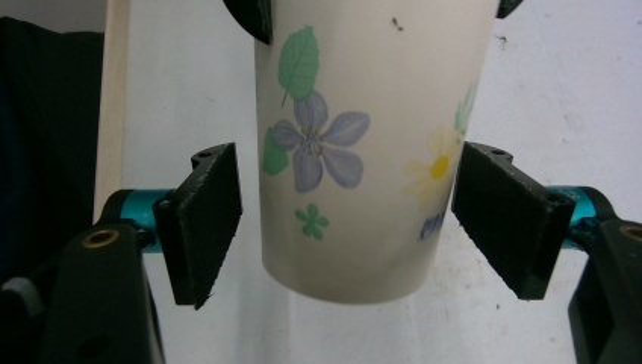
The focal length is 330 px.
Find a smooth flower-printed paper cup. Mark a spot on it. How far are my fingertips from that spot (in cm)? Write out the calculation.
Where the fingertips would meet: pixel (346, 200), depth ≈ 11.2 cm
Smooth flower-printed paper cup: pixel (368, 72), depth ≈ 5.8 cm
Ahead = object depth - fingertip depth = 5.8 - 11.2 = -5.4 cm
Right of the fingertips ≈ 0.0 cm
Down from the fingertips ≈ -2.6 cm
Total distance = √(ahead² + right² + down²) = √((-5.4)² + 0.0² + (-2.6)²) = 6.0 cm
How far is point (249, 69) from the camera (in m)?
0.20
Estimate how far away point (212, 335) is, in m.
0.15
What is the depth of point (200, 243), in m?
0.07
